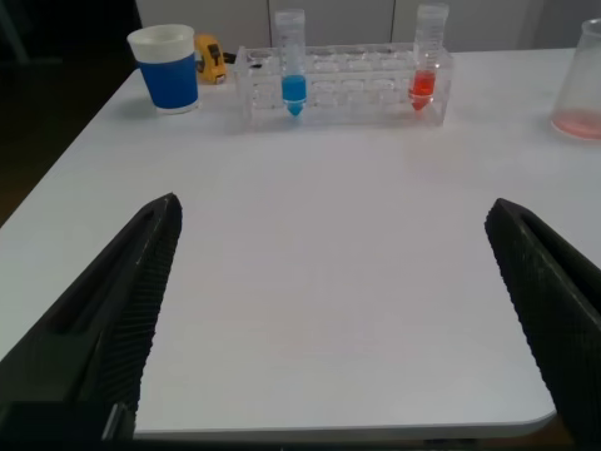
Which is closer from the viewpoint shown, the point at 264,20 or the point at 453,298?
the point at 453,298

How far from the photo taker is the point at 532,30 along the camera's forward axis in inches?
41.35

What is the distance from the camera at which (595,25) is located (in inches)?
15.76

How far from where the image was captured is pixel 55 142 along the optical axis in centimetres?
203.6

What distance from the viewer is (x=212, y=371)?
24.0cm

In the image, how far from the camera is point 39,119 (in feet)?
7.29

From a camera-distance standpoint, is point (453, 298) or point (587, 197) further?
point (587, 197)

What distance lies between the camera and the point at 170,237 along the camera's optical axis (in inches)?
4.16

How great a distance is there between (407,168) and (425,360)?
210 mm

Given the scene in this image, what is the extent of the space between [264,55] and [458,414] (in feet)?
1.37

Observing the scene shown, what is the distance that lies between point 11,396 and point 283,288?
232 mm

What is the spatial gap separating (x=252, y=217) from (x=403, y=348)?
168 mm

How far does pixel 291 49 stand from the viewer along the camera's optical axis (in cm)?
43.3

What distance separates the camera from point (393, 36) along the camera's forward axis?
1.30 meters

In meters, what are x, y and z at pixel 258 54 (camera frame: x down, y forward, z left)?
(-0.203, 0.477, 0.050)

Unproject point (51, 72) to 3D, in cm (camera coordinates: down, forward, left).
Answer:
(-106.1, 274.9, 171.8)

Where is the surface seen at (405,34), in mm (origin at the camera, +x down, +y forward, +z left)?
(-606, 1279, -332)

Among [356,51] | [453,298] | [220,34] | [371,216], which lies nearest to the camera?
[453,298]

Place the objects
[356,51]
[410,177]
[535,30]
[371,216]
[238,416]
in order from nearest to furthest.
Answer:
1. [238,416]
2. [371,216]
3. [410,177]
4. [356,51]
5. [535,30]

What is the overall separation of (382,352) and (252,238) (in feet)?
0.46

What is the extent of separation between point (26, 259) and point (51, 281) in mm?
40

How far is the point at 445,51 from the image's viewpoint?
439 millimetres

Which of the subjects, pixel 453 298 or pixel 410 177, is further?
pixel 410 177
